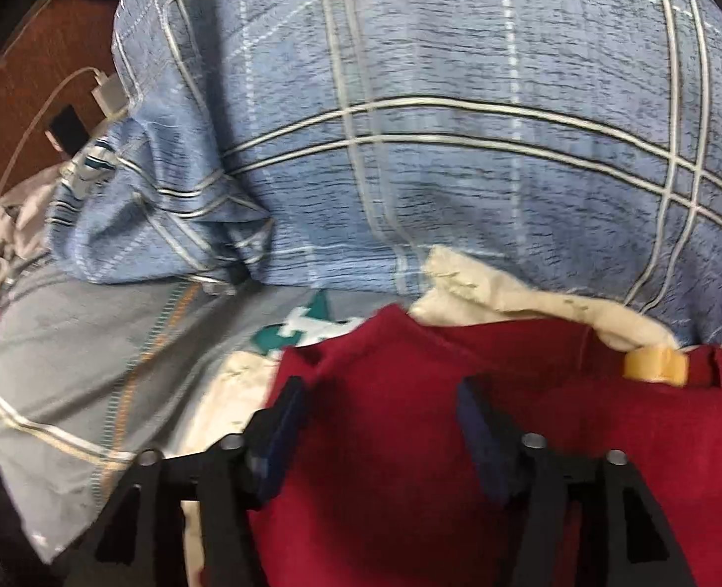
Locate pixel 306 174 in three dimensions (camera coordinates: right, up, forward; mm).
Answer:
(-24, 50, 122)

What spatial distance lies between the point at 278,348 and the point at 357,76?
122 millimetres

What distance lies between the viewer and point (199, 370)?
0.151 metres

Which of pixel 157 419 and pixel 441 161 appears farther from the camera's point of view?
pixel 157 419

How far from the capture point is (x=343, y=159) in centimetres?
10.5

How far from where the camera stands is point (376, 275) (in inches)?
5.76

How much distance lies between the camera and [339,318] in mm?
146

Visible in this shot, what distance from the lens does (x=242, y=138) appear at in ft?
0.404

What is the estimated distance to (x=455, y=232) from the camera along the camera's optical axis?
0.351 feet

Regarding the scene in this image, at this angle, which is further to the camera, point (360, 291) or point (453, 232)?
point (360, 291)

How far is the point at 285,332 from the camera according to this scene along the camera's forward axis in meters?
0.150

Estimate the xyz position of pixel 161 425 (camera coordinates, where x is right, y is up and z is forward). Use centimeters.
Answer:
(-11.3, -7.2, 13.3)

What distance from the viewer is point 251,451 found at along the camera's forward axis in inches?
2.76

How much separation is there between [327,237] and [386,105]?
7.8 centimetres

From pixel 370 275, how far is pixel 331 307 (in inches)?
1.01

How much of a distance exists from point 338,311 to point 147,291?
0.125 meters

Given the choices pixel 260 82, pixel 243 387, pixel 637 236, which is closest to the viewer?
pixel 637 236
